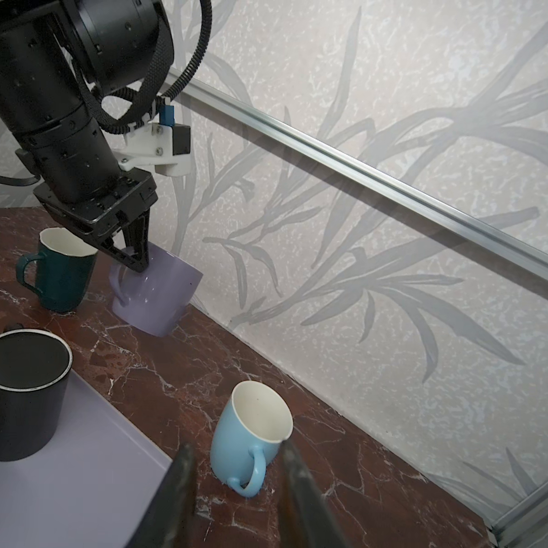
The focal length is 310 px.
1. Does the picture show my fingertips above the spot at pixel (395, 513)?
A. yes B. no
A
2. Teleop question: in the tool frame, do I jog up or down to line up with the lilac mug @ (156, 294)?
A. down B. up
A
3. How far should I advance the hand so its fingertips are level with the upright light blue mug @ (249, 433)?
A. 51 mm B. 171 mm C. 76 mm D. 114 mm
B
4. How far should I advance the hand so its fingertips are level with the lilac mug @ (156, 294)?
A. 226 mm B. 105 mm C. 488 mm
A
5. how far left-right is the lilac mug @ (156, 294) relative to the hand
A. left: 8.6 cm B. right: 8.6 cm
A
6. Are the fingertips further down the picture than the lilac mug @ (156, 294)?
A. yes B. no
A
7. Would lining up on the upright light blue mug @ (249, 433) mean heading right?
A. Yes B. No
A
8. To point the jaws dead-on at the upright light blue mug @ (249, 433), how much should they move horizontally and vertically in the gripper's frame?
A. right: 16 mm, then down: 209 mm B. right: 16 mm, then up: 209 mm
A
